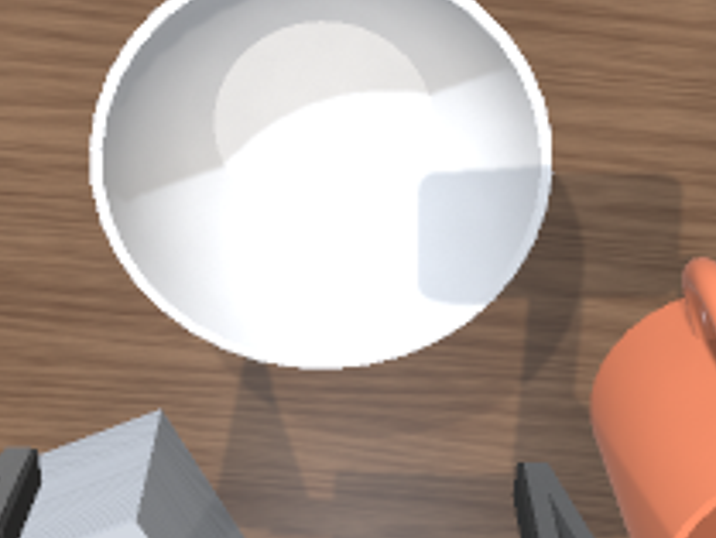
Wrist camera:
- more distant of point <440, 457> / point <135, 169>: Point <440, 457>.
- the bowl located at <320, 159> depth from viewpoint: 12 inches.
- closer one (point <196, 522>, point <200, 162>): Point <200, 162>.
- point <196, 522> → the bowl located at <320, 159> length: 5 inches.
